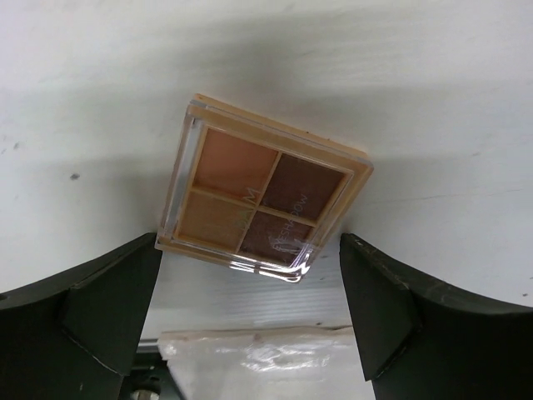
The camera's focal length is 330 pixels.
sideways alignment to the four-pan eyeshadow palette:
0.7 centimeters right
